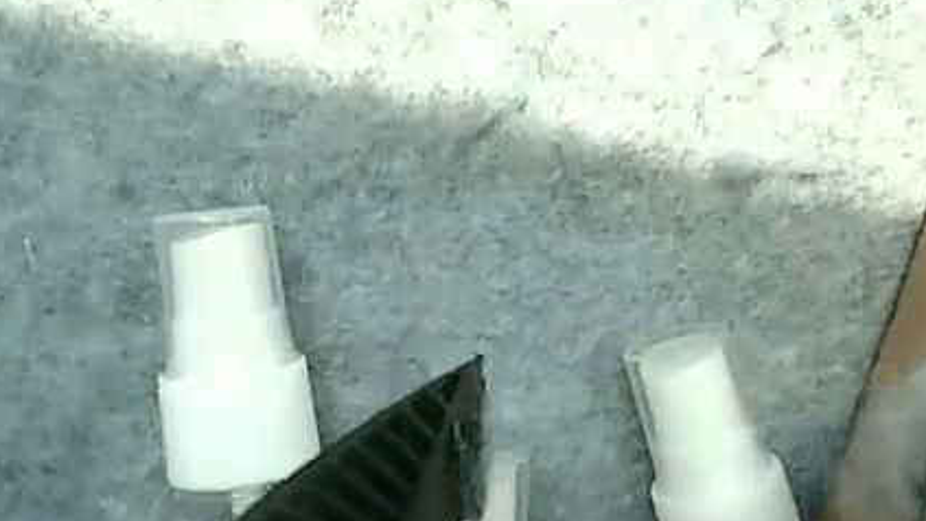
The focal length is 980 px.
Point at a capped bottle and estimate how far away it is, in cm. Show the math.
Location: (230, 360)
Endpoints: (167, 359), (293, 347)
Span in the image = sqrt((293 - 167)**2 + (359 - 347)**2) = 127 px
Real span ~ 1.8 cm
Depth = focal length * real span / span in the image = 980 * 1.8 / 127 = 13.9 cm
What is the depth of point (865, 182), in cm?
16.5
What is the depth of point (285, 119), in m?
0.16
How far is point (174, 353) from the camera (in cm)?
14.6
